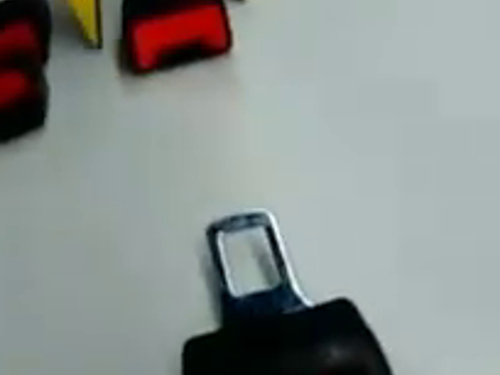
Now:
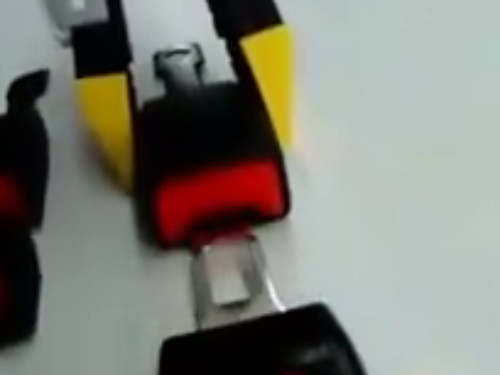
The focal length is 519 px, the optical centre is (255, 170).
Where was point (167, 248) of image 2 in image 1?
[144, 67]
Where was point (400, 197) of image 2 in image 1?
[315, 34]
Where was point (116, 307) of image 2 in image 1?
[105, 104]
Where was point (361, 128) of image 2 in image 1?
out of view
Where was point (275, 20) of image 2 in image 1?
out of view
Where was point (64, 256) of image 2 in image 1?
[67, 81]
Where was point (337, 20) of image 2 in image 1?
out of view
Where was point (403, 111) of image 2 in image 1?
out of view
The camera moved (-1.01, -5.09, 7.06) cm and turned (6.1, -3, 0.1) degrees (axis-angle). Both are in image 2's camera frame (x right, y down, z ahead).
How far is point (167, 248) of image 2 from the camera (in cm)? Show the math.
Same point in image 1: (144, 67)
Lens distortion: small
Corrected for the turn = (144, 67) rotated by (-6.1, 3, -0.1) degrees = (173, 124)
Disparity in y = 124 - 248 = -124 px
Pixels from centre = 124 - 170 = -46 px
Depth = (focal length * move down - pixels from centre * move ahead) / disparity = (519 * (-5.09) - (-46) * 7.06) / (-124) = (-2641.71 - (-324.76)) / (-124) = -2316.95 / (-124) = 18.7 cm
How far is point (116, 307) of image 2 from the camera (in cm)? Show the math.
Same point in image 1: (105, 104)
Lens distortion: too large to triangulate
Estimated depth ≈ 16.4 cm
